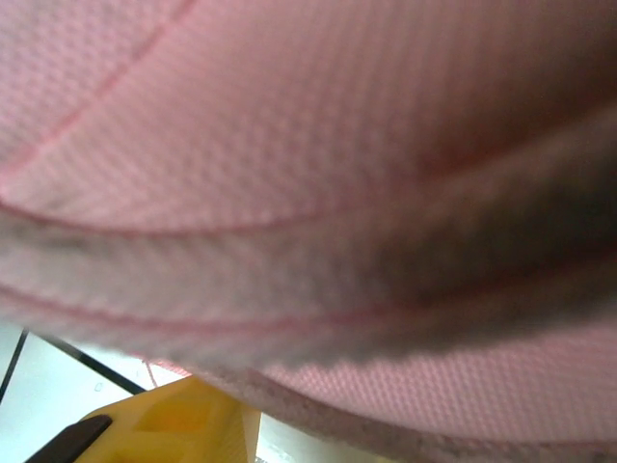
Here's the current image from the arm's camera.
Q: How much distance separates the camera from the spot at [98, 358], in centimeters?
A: 14.3cm
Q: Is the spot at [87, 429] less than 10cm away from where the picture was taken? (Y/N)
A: Y
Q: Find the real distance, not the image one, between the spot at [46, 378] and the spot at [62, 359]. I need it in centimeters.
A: 1.1cm
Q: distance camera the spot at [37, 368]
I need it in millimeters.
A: 153mm
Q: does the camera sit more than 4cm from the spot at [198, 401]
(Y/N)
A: Y
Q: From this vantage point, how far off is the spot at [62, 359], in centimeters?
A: 14.9cm
